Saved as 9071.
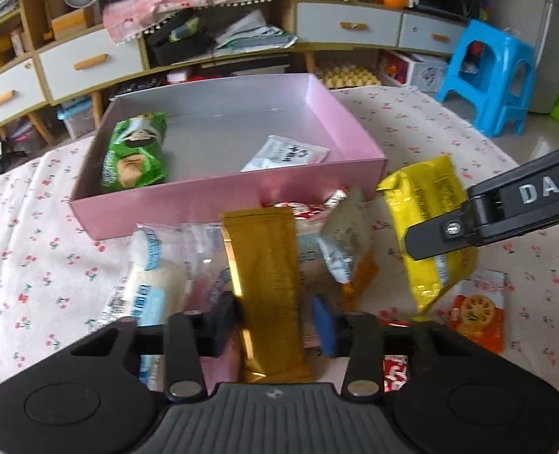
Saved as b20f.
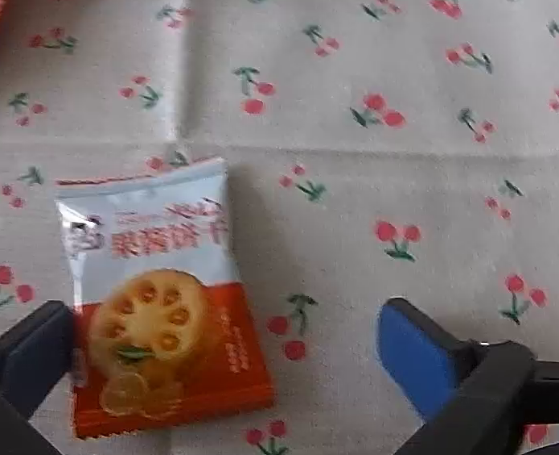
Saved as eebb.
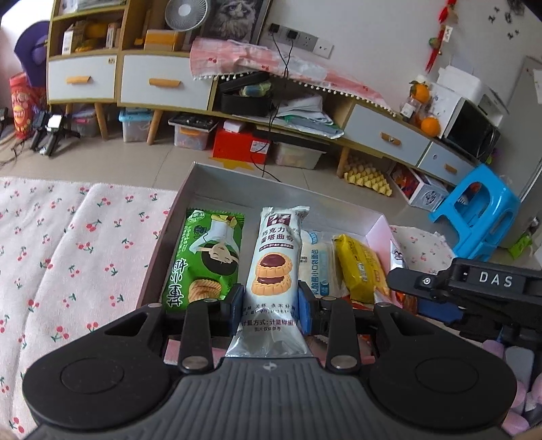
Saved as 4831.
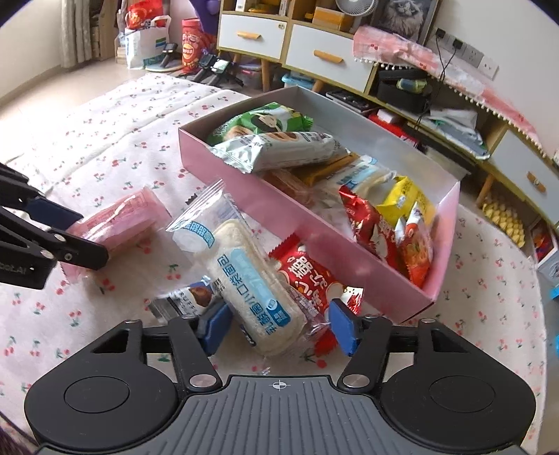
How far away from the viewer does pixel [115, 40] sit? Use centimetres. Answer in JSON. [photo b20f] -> {"result_cm": 19.3}
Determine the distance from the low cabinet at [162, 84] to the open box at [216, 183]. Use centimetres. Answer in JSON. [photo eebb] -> {"result_cm": 73.3}
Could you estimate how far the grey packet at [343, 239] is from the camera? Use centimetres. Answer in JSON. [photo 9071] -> {"result_cm": 16.1}
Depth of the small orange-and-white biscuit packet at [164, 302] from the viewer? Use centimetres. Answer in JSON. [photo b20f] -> {"result_cm": 14.4}
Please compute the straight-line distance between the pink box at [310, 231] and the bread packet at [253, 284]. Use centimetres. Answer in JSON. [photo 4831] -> {"result_cm": 6.6}
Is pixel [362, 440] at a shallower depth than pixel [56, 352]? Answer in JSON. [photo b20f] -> {"result": false}
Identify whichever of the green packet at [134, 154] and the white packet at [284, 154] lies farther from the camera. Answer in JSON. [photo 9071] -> {"result": "white packet"}
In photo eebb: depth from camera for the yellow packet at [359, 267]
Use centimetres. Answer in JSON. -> {"result_cm": 24.8}
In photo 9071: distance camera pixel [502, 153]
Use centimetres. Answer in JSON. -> {"result_cm": 30.5}
